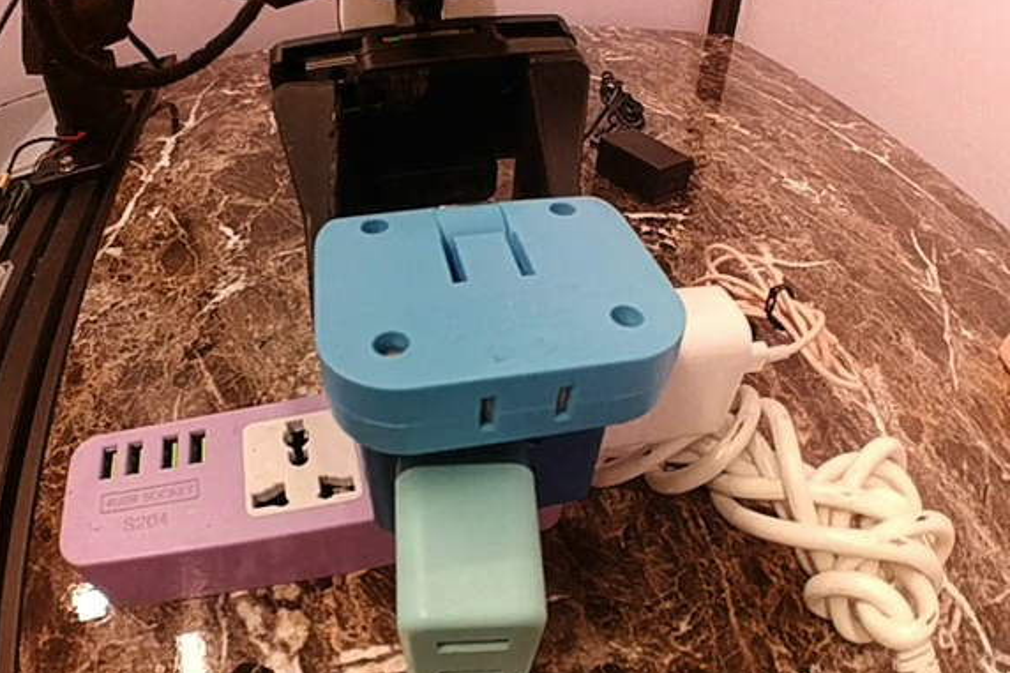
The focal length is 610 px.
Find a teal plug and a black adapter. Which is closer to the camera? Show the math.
Teal plug: pixel (467, 527), depth ~ 10.3 cm
Black adapter: pixel (647, 166), depth ~ 31.8 cm
Depths: 10.3 < 31.8
Closer to the camera: teal plug
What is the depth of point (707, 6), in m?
0.674
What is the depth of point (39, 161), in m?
0.379
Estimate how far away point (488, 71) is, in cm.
16.9
